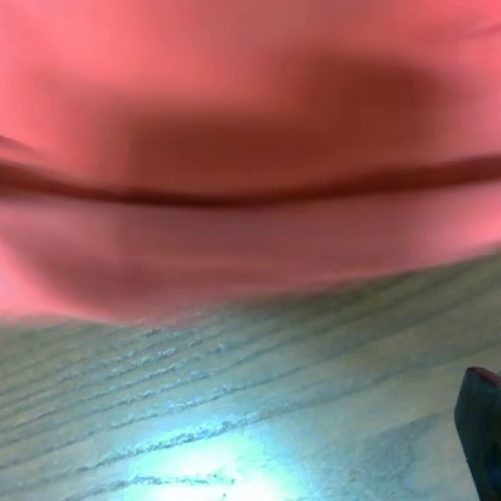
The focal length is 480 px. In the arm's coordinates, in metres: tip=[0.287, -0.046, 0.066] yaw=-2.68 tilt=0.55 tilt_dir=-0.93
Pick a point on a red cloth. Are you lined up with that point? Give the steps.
Red cloth: at (81, 144)
Going straight down, the gripper lands at: (242, 355)
Gap right in the image ≈ -0.059 m
Gap up in the image ≈ 0.077 m
Image right, in the arm's axes = (cos(yaw), sin(yaw)) = (cos(-2.68), sin(-2.68)) = (-0.895, -0.445)
Image up, in the arm's axes = (-sin(yaw), cos(yaw)) = (0.445, -0.895)
Move = gap right × image right + gap up × image up = -0.059 × (-0.895, -0.445) + 0.077 × (0.445, -0.895) = (0.087, -0.043) m
Target = tip + move = (0.287, -0.046) + (0.087, -0.043) = (0.374, -0.089) m
Length of the move = √(0.087² + (-0.043)²) = 0.097 m
Lined up (within 0.02 m)? 0.097 ≥ 0.02, so no
